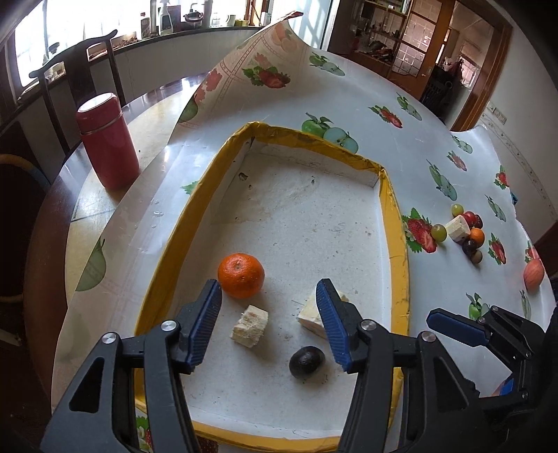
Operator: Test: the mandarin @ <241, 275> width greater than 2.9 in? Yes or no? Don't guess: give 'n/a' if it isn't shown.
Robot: No.
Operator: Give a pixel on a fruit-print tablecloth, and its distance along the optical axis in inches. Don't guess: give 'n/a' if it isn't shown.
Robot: <401, 150>, 12.2 in
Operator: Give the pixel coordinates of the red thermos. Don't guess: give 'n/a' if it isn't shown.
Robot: <106, 139>
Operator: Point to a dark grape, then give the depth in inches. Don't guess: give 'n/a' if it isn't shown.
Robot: <307, 361>, 5.0 in
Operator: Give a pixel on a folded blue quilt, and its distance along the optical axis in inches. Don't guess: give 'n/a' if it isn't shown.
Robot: n/a
